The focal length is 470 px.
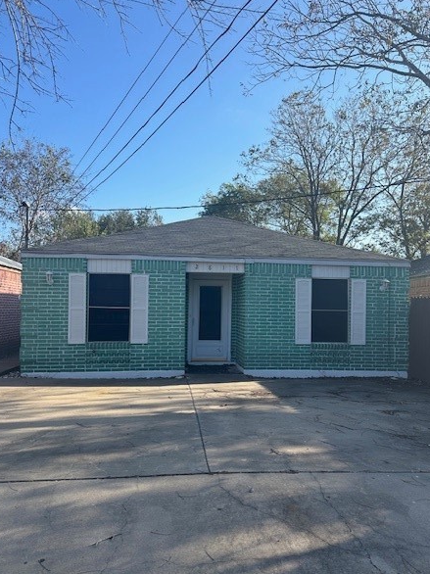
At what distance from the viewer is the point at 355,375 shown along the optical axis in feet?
37.0

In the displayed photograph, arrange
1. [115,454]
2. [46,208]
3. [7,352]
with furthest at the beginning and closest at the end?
[46,208] > [7,352] > [115,454]

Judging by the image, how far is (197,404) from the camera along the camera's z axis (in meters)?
7.90

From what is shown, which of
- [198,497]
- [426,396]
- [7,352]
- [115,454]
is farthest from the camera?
[7,352]

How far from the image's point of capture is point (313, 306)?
11.2 metres

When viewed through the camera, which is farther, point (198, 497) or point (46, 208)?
point (46, 208)

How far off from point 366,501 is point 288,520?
84cm

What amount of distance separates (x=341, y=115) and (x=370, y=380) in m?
16.5

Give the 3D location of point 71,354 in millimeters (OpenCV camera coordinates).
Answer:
(-3248, 1515, 10581)

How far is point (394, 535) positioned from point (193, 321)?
953 cm

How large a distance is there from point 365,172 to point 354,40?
16.2 metres

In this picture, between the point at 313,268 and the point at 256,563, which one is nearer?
the point at 256,563

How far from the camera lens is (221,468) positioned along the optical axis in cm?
478

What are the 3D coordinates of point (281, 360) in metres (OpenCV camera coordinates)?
(1.59, 1.77, 11.13)

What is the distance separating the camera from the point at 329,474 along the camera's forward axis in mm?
4654

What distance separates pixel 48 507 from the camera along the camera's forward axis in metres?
3.92

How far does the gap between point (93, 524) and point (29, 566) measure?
24.8 inches

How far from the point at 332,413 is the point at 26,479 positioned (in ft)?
15.2

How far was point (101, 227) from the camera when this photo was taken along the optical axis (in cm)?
3705

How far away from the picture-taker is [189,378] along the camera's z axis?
417 inches

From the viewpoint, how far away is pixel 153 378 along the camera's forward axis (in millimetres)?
10654

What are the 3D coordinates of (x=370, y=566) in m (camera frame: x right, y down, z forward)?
(1.03, 1.85, 3.06)

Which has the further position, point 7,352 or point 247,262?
point 7,352
